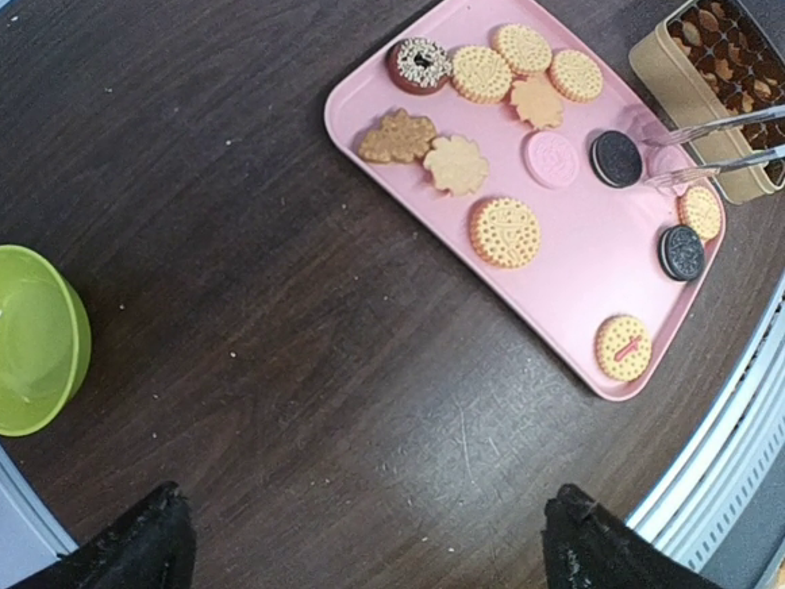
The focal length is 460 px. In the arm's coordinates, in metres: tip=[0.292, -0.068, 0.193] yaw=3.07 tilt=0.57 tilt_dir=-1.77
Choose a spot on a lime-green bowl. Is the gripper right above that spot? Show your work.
Lime-green bowl: pixel (15, 326)
Where the gripper would land: (343, 408)
Gap right in the picture ~ -0.227 m
Gap up in the picture ~ 0.041 m
Picture right, in the arm's axes = (cos(yaw), sin(yaw)) = (cos(3.07), sin(3.07)) = (-0.997, 0.072)
Picture up, in the arm's axes = (-sin(yaw), cos(yaw)) = (-0.072, -0.997)
Move = gap right * picture right + gap up * picture up = -0.227 * (-0.997, 0.072) + 0.041 * (-0.072, -0.997) = (0.223, -0.057) m
Goal = tip + move = (0.292, -0.068) + (0.223, -0.057) = (0.515, -0.125) m
Length of the move = sqrt(0.223**2 + (-0.057)**2) = 0.230 m
Lined up (within 0.02 m)? 0.230 >= 0.02, so no
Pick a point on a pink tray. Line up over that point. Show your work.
Pink tray: pixel (593, 272)
Where the gripper would land: (343, 408)
Gap right in the picture ~ 0.180 m
Gap up in the picture ~ 0.090 m
Picture right, in the arm's axes = (cos(yaw), sin(yaw)) = (cos(3.07), sin(3.07)) = (-0.997, 0.072)
Picture up, in the arm's axes = (-sin(yaw), cos(yaw)) = (-0.072, -0.997)
Move = gap right * picture right + gap up * picture up = 0.180 * (-0.997, 0.072) + 0.090 * (-0.072, -0.997) = (-0.186, -0.077) m
Goal = tip + move = (0.292, -0.068) + (-0.186, -0.077) = (0.106, -0.145) m
Length of the move = sqrt((-0.186)**2 + (-0.077)**2) = 0.201 m
Lined up already (within 0.02 m)? 0.201 >= 0.02, so no
